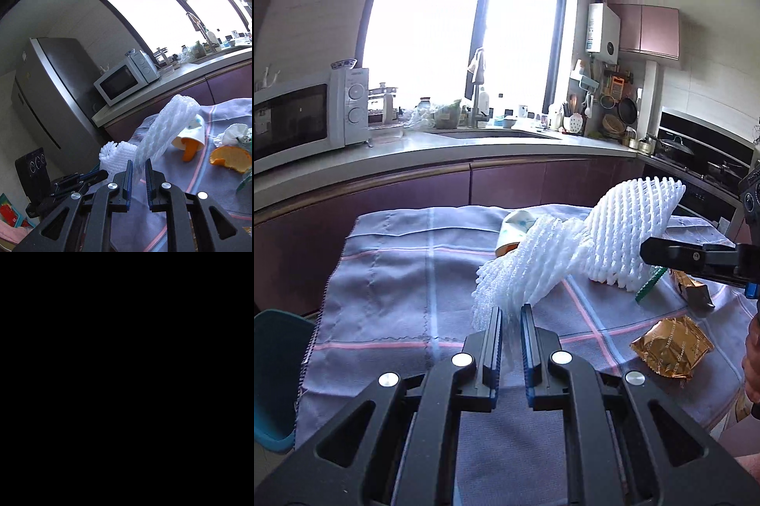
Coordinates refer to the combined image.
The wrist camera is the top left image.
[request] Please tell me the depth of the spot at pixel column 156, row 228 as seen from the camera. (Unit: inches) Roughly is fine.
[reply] 5 in or so.
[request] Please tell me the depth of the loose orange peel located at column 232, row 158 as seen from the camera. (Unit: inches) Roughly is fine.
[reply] 5 in or so.
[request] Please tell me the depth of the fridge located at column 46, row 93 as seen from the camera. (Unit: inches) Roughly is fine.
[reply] 28 in or so.
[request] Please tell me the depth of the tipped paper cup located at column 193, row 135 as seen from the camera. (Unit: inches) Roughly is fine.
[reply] 8 in or so.
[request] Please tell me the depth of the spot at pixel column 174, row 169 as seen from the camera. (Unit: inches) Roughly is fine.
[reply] 9 in or so.
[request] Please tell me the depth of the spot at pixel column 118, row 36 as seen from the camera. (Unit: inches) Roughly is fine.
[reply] 37 in or so.
